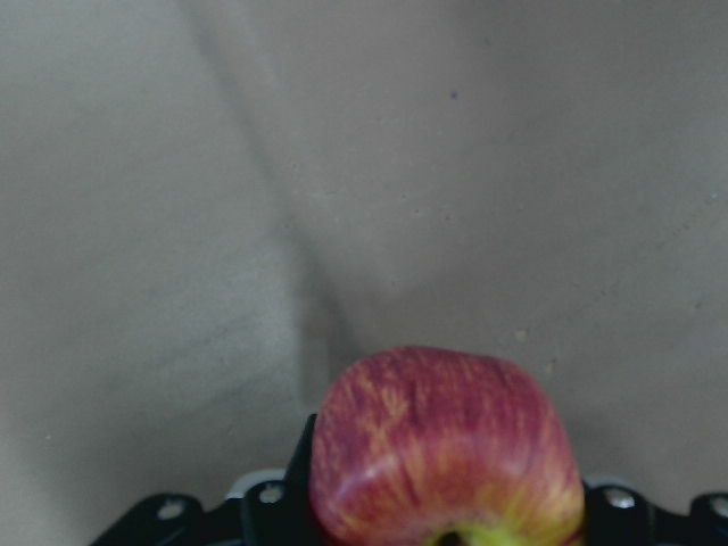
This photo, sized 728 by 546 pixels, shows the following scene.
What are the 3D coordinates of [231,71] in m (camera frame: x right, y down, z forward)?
(-0.041, -0.059, 0.155)

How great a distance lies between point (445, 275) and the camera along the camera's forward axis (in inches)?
6.32

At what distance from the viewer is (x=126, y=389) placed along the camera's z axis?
16.4 centimetres

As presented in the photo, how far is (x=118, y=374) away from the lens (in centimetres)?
16.3

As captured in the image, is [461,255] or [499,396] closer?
[499,396]

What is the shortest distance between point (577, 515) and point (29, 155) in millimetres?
174

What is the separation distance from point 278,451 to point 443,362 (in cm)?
7.1

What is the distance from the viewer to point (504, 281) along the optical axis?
16.1cm

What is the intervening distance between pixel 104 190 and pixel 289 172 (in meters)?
0.056

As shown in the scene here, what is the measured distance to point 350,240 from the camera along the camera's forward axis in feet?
0.524

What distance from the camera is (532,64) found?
15.5 centimetres

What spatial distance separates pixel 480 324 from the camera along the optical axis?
162 millimetres

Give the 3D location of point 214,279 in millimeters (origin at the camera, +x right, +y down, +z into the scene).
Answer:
(-47, 2, 161)

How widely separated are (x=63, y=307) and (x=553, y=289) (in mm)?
151

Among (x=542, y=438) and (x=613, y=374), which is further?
(x=613, y=374)

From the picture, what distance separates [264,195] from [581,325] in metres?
0.105

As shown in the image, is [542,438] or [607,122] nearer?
[542,438]

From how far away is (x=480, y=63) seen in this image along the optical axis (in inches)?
6.11

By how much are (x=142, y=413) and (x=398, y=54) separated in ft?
0.442

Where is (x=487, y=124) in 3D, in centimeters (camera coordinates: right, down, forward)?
(3.5, -4.4, 15.7)

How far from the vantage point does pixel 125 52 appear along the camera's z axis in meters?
0.155
